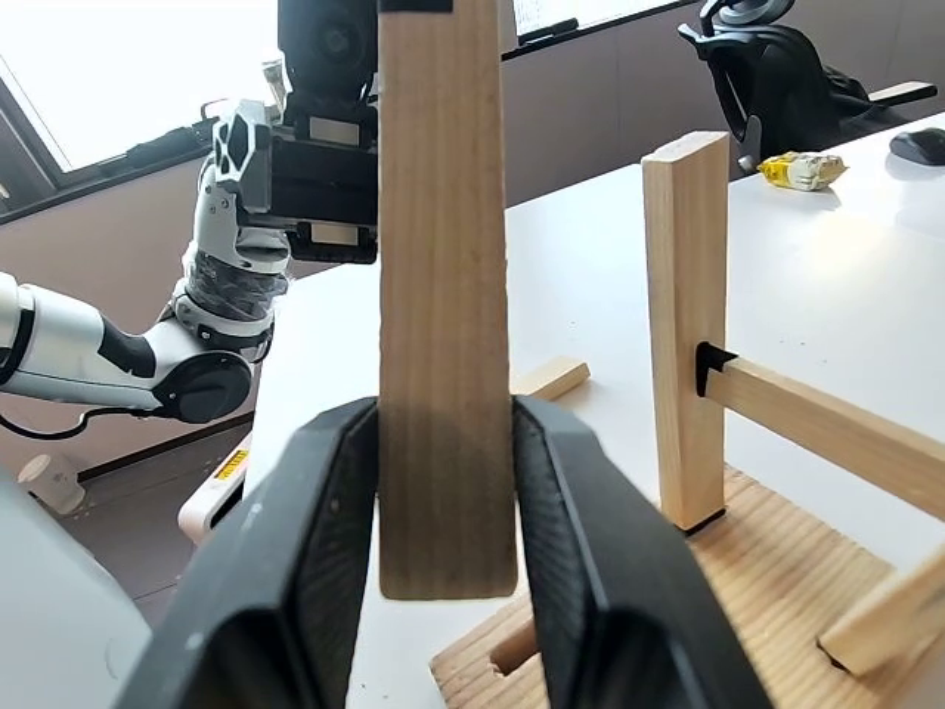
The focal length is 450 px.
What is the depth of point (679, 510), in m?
0.258
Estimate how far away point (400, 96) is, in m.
0.103
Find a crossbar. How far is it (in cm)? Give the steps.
Position in the image: (820, 423)
Endpoints: (821, 457), (849, 403)
Apparent size = √((849 - 821)² + (457 - 403)²) = 61 px
Real size ≈ 2.5 cm
Depth = focal length × real size / apparent size = 450 × 2.5 / 61 = 18.4 cm
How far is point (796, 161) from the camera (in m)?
0.600
